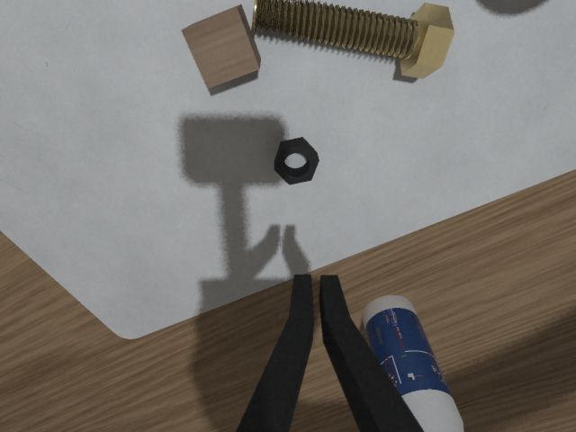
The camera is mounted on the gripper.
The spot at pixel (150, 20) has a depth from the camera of 20.4 cm.
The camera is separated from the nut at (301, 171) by 24.9 cm.
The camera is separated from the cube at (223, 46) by 18.6 cm.
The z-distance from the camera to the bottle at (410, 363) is 26.7 cm.
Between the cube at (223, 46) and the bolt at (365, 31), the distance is 7.3 cm.
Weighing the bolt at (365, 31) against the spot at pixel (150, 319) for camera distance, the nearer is the bolt at (365, 31).
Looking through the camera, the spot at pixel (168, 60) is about 21.6 cm away.
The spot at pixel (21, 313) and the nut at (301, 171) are 27.2 cm apart.
